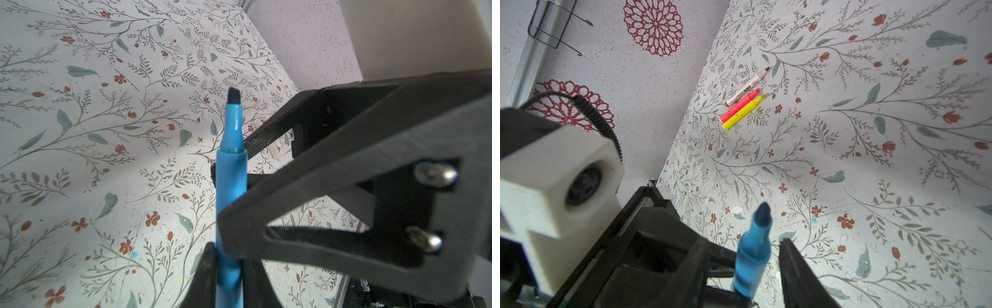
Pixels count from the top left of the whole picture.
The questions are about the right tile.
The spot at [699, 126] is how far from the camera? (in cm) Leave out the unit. 51.2
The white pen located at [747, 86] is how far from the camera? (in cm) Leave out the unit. 38.0
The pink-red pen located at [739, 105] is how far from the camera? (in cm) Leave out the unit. 38.6
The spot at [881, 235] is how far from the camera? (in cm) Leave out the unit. 18.1
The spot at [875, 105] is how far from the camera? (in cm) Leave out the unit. 21.3
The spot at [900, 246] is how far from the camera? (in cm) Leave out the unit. 16.9
